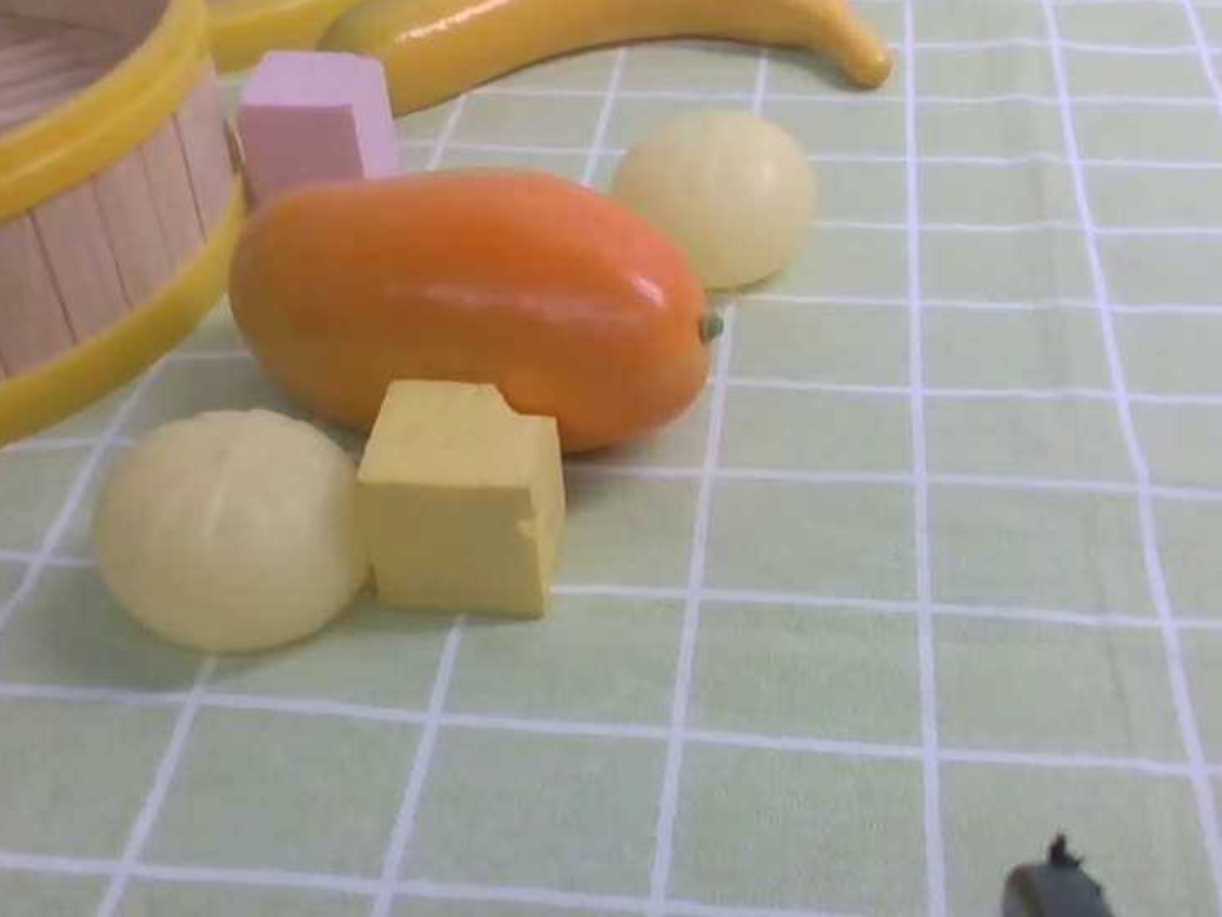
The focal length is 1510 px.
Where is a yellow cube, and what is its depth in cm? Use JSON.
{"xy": [464, 463], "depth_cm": 28.8}
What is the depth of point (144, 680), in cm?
30.0
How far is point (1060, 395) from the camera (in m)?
0.353
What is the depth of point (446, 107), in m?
0.477
